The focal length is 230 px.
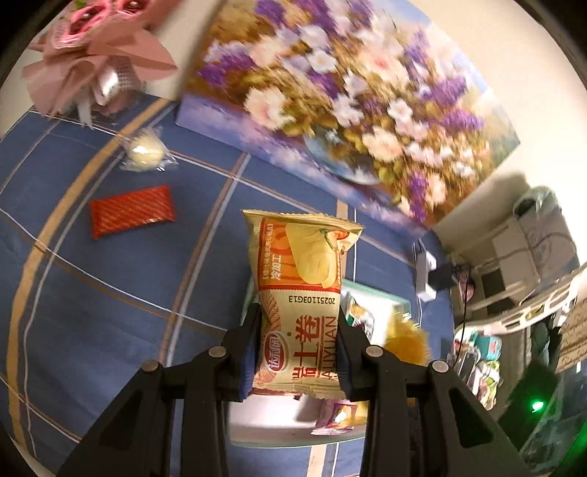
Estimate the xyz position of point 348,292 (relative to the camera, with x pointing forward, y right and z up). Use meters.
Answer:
(0.326, 0.084, -0.061)

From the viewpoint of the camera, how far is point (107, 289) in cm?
19.3

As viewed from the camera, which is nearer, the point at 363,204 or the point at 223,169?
the point at 223,169

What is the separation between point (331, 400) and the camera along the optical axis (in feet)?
0.77

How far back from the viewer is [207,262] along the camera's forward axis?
269 millimetres

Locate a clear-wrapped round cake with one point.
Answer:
[145,150]

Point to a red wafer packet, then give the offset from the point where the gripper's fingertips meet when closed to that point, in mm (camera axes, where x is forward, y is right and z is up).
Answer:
(132,211), offset (105, -207, 87)

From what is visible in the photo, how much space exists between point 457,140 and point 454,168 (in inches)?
2.49

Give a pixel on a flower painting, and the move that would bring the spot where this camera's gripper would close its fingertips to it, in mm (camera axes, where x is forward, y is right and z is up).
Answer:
[349,110], offset (172, 91, 261)

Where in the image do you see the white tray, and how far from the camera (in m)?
[382, 297], 0.364 m

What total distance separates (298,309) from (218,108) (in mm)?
368

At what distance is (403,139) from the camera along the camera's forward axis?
0.33 meters

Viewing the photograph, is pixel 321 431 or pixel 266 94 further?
pixel 266 94

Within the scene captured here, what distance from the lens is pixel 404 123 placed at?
0.30m

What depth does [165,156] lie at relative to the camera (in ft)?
0.88

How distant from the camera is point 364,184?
1.332 feet

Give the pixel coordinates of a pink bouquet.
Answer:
(95,55)

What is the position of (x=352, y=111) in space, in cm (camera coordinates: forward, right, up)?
(30.3, 9.6, 22.5)

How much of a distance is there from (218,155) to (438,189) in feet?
1.43

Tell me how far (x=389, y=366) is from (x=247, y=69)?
39.0 cm

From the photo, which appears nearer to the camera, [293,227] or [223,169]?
[293,227]

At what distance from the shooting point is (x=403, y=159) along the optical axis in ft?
1.16
